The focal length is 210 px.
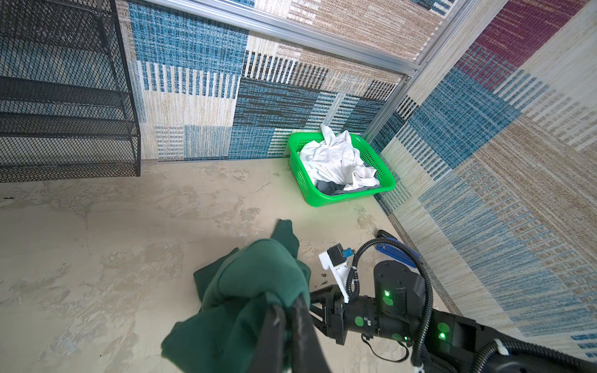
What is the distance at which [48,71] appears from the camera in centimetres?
37.6

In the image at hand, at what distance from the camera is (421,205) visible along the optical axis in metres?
0.71

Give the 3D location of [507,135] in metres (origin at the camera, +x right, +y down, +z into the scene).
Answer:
(0.549, -0.104, 0.519)

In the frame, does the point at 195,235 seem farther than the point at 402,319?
Yes

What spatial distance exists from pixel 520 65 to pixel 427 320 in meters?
0.60

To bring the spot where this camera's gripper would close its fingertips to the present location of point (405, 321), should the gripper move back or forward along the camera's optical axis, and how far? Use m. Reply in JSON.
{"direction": "forward", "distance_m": 0.224}

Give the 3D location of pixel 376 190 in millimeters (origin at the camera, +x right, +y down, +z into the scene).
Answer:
(282, 29, 667)

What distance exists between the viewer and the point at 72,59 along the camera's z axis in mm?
379

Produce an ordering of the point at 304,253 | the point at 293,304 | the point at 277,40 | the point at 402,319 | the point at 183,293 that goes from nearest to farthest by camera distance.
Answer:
the point at 293,304, the point at 402,319, the point at 183,293, the point at 277,40, the point at 304,253

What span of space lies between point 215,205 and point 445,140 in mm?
707

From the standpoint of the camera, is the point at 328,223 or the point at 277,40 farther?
the point at 328,223

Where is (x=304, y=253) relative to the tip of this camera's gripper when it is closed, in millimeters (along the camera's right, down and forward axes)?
(44, 131, 467)

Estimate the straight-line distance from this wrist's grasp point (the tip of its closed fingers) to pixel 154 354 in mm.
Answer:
407

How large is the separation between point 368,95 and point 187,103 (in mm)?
586

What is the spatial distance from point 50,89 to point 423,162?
0.96 meters

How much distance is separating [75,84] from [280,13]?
429mm

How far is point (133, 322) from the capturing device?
0.37 meters

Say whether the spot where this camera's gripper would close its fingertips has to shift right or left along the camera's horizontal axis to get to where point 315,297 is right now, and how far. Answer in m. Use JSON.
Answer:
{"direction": "right", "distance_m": 0.054}

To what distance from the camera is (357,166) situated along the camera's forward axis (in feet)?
2.24

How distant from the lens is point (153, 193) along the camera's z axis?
0.52 m

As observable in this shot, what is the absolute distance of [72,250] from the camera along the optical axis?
1.312 ft

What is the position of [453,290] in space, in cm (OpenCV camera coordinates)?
(50.6, 31.4, 63.4)

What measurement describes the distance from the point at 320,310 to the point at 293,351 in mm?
386

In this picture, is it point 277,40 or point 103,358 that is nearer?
point 103,358

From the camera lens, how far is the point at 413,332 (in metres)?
0.31

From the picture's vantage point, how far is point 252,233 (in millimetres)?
545

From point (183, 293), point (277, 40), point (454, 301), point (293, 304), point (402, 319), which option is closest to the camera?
point (293, 304)
